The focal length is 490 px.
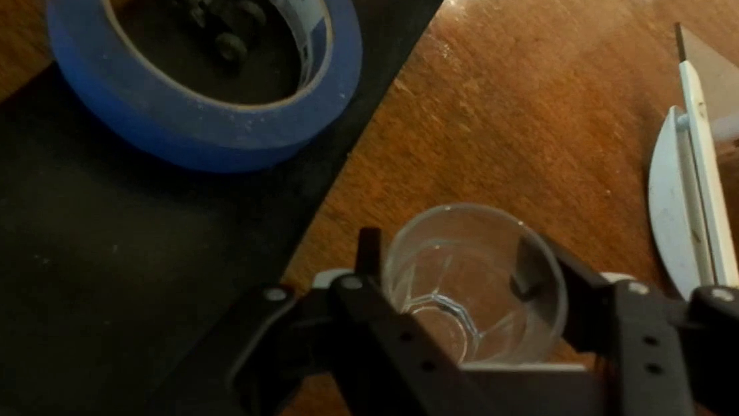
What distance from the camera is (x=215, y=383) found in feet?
0.288

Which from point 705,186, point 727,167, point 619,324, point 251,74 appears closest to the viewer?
point 619,324

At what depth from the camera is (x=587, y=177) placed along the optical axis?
0.308 meters

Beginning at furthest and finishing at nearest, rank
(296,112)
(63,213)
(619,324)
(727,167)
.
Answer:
1. (727,167)
2. (296,112)
3. (63,213)
4. (619,324)

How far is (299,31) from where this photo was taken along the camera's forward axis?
0.206 meters

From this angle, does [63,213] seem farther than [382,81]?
No

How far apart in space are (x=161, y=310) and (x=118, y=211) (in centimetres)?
3.5

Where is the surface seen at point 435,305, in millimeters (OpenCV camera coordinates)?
(26, 39, 195)

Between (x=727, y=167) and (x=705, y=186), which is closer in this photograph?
(x=705, y=186)

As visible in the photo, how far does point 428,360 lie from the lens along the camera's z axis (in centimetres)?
8.9

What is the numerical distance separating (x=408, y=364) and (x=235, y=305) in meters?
0.046

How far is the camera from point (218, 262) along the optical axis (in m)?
0.165

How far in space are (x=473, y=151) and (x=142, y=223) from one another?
0.569ft

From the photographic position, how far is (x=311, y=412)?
17.9 centimetres

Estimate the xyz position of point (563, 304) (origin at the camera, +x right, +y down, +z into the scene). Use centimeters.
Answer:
(5.3, 2.6, 13.5)

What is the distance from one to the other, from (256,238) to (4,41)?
0.114 metres

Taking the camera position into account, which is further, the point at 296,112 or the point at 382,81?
the point at 382,81

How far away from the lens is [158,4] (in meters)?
0.190

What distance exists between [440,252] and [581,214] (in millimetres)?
154

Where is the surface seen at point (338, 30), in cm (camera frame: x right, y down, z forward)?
(-1.2, -7.1, 19.5)

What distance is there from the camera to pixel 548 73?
32.5cm

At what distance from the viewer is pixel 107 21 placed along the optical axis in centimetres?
14.5

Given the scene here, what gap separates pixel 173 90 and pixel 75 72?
28 millimetres
